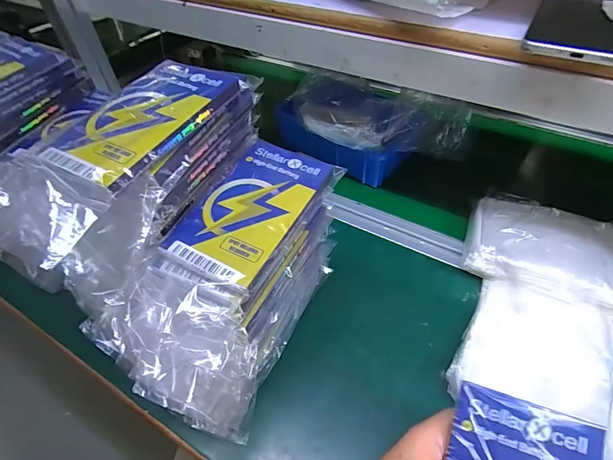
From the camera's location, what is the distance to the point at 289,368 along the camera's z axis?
331 millimetres

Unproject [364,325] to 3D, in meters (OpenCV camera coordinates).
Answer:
(0.059, 0.096, 0.370)

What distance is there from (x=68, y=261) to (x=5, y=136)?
237mm

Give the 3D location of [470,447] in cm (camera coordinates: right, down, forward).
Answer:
(10.2, 13.6, 22.8)

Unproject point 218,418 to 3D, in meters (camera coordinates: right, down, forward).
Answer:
(-0.076, 0.163, 0.315)

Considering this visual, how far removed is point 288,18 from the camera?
1.230 ft

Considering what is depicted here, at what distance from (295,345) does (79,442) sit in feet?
3.687

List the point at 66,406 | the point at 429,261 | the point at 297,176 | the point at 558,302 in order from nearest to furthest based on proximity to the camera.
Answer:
1. the point at 297,176
2. the point at 558,302
3. the point at 429,261
4. the point at 66,406

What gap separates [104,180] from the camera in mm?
220

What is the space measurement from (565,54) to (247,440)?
1.276 ft

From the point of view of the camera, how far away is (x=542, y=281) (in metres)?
0.374

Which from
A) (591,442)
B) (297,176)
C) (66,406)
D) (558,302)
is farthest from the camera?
(66,406)

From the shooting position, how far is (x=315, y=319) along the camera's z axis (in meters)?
0.364

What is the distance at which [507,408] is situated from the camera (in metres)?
0.227

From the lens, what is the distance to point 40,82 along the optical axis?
399 millimetres

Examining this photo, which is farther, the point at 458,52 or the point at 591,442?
the point at 458,52

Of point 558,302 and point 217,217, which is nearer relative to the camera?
point 217,217

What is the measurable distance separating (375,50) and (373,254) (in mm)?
220

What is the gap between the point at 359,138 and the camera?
1.509 ft

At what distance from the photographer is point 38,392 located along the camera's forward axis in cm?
107.5

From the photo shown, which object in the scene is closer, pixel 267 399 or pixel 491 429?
pixel 491 429

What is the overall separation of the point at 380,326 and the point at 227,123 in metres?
0.243

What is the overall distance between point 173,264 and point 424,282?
277 millimetres
